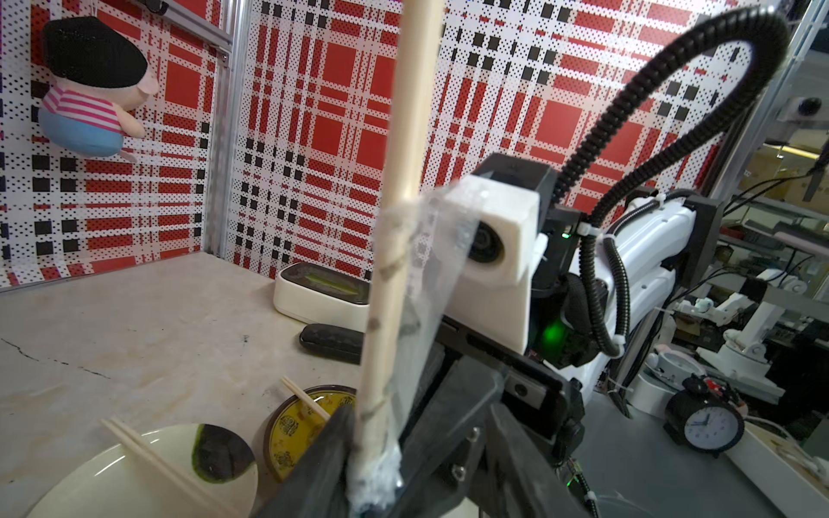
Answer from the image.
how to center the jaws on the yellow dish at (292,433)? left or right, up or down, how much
Left 14.9 cm / down 24.1 cm.
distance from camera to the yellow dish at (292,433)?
34.2 cm.
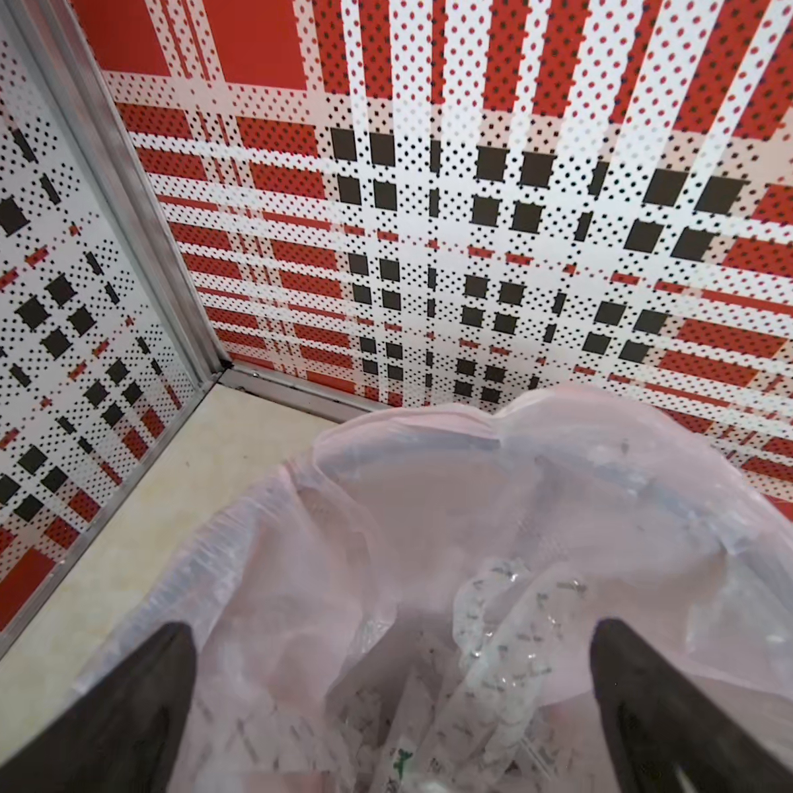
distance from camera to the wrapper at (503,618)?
21.4 cm.
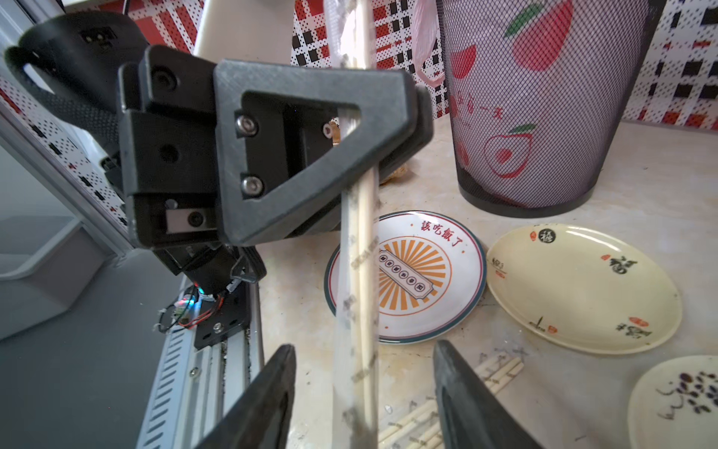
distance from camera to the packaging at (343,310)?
8.6 cm.
